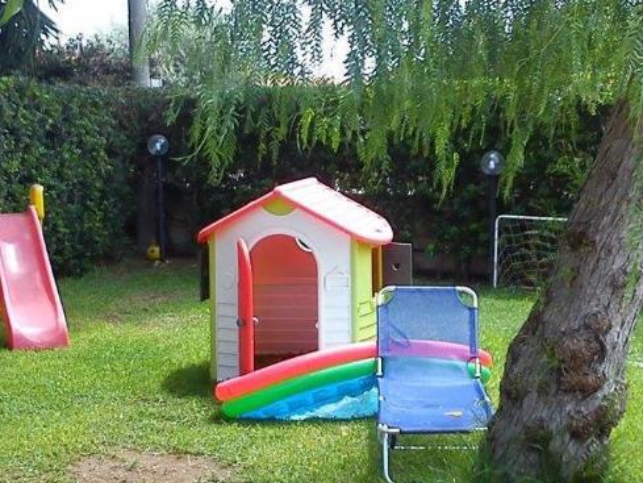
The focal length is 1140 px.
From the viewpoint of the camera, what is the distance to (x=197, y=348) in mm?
8570

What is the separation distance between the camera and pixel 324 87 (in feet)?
9.67

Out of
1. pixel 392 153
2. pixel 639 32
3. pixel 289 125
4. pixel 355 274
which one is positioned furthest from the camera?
pixel 392 153

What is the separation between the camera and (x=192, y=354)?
834 centimetres

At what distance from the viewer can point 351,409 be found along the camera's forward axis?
6462 millimetres

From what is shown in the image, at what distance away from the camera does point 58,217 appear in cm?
1192

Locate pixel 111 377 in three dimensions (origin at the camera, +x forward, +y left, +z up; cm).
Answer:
(768, 139, -90)

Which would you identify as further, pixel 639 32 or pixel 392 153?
pixel 392 153

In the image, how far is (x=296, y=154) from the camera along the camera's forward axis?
13.1 meters

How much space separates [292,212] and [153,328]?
9.11 ft

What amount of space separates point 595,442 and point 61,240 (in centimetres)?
896

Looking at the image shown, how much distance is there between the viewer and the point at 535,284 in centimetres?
1139

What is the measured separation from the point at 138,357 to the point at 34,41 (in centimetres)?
949

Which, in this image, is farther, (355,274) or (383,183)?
(383,183)

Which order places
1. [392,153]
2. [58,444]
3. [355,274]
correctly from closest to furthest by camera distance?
[58,444]
[355,274]
[392,153]

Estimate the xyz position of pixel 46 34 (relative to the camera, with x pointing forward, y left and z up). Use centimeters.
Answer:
(1736, 404, 305)

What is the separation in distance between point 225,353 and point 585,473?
12.2 ft

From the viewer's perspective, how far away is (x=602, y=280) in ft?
12.8

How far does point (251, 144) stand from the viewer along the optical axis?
12895 mm

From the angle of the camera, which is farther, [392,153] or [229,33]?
[392,153]

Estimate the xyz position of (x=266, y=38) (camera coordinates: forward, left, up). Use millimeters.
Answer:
(2730, 128, 479)

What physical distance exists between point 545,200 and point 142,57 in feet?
29.9

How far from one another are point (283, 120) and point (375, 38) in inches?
21.4
